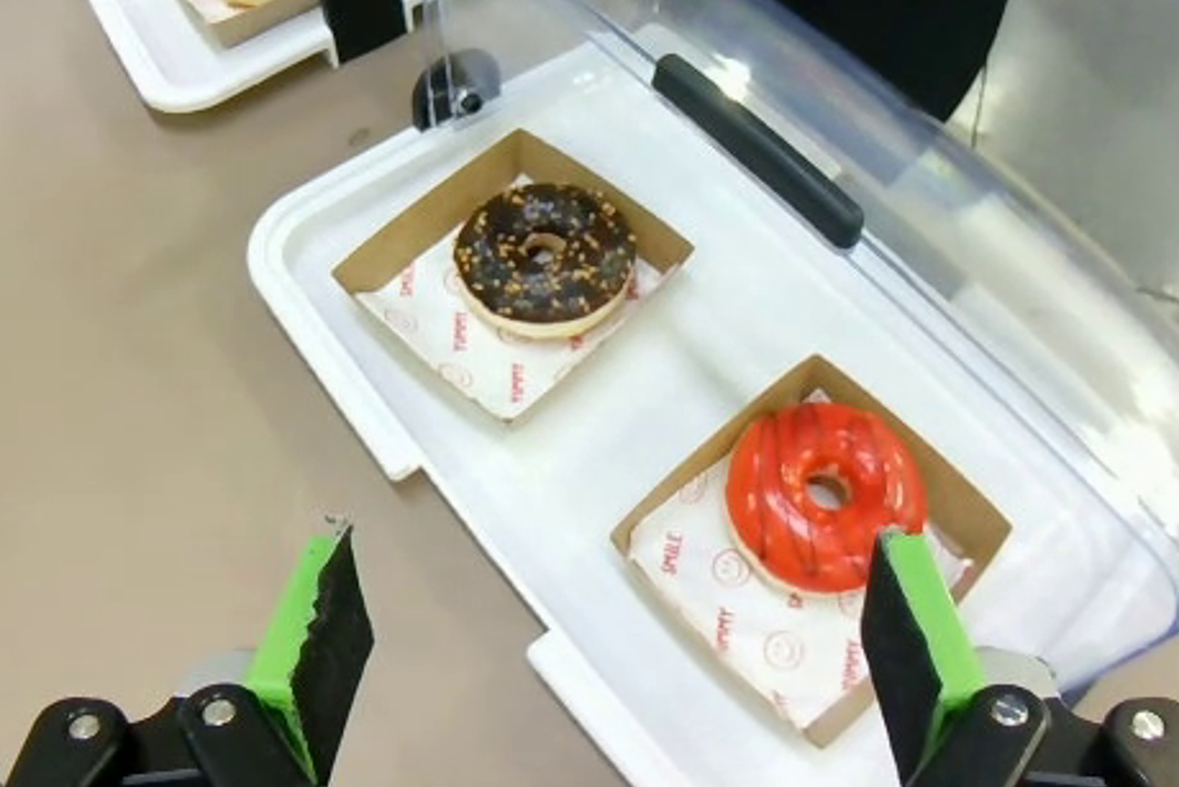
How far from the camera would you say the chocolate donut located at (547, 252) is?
About 47.9cm
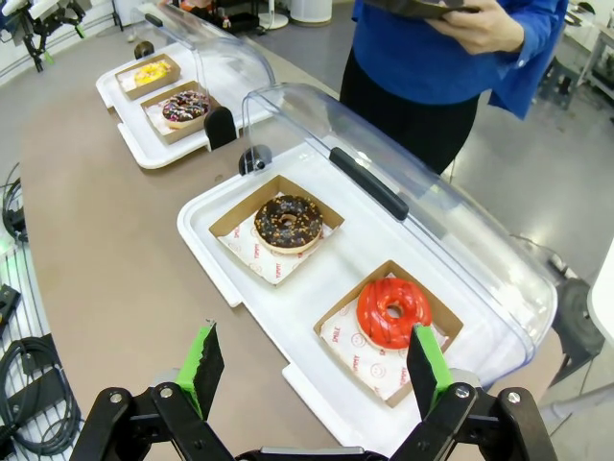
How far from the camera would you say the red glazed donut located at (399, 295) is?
About 40.8cm
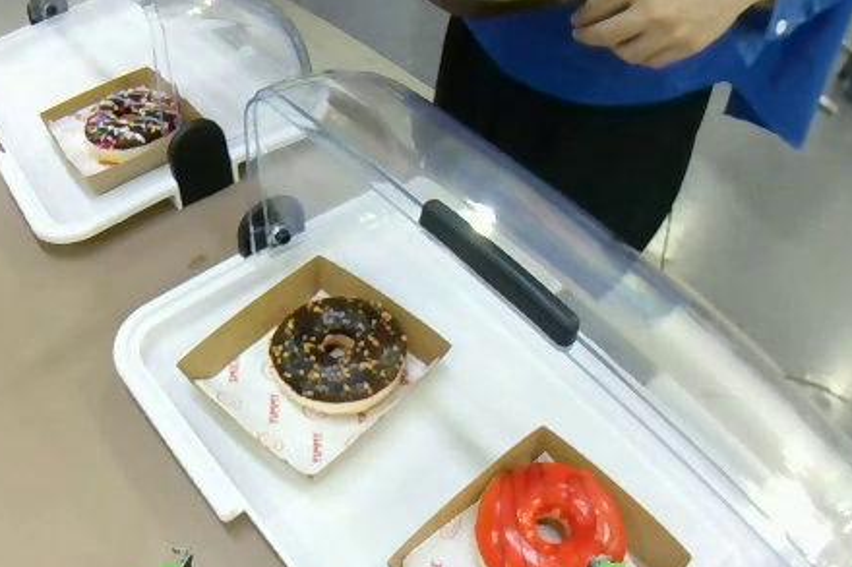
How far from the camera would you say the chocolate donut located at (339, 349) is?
About 47.9cm
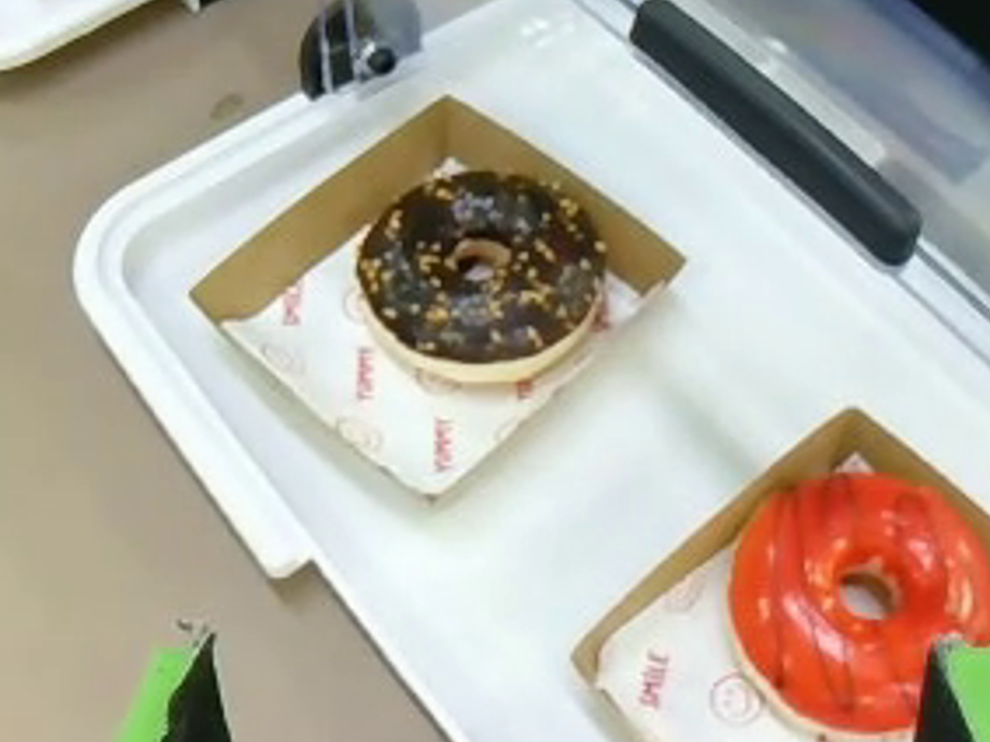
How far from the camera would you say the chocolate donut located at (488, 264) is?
About 47.8cm
